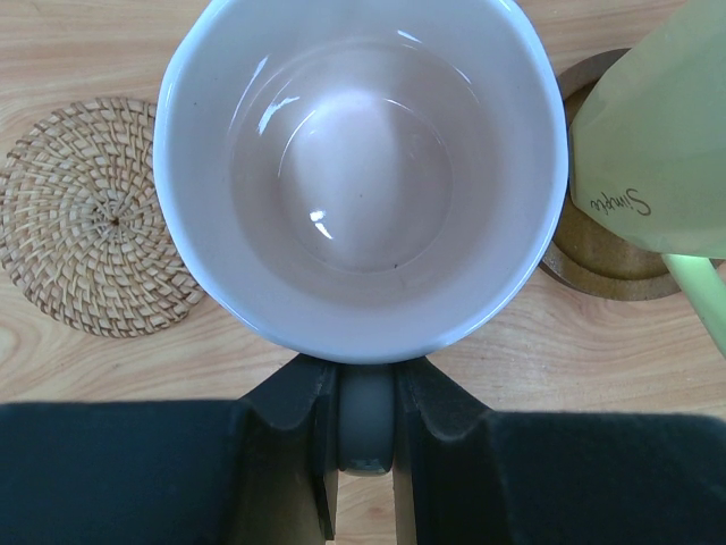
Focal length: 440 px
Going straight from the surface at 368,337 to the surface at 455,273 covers 3.0cm.
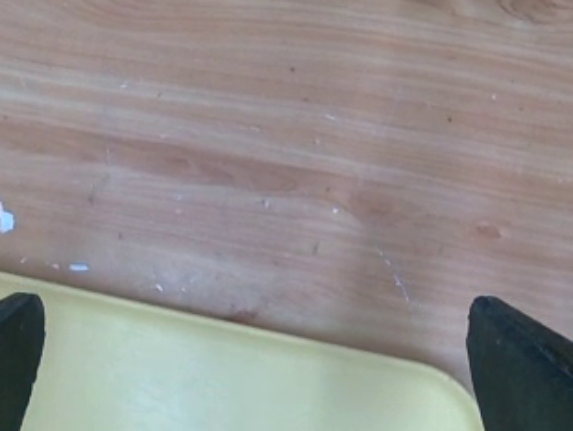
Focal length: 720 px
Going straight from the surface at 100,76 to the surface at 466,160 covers 16.6cm.
